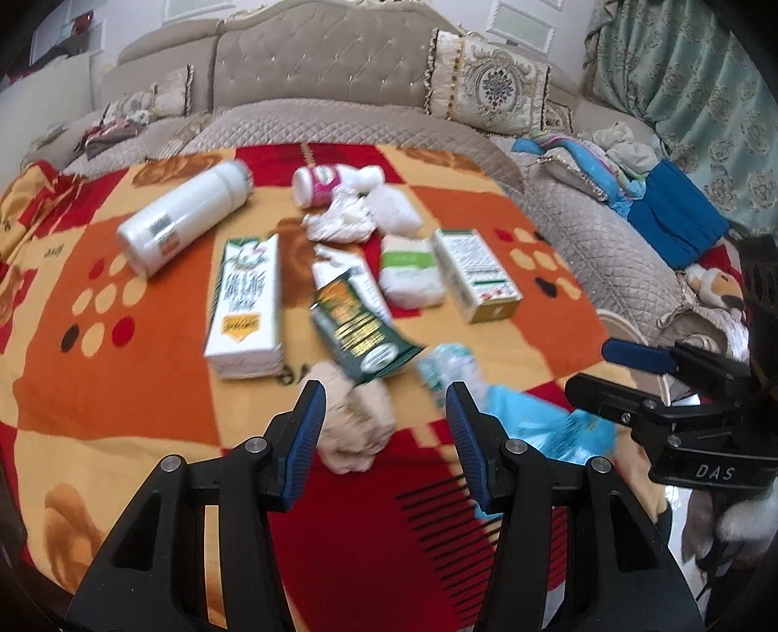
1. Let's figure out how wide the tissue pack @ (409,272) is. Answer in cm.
5.4
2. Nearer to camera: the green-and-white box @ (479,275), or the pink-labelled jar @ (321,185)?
green-and-white box
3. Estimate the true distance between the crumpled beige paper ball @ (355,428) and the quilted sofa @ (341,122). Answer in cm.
108.9
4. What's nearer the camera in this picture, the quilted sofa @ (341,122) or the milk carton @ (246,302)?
milk carton
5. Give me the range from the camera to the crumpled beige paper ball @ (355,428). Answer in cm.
14.9
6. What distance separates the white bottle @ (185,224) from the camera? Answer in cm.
23.5
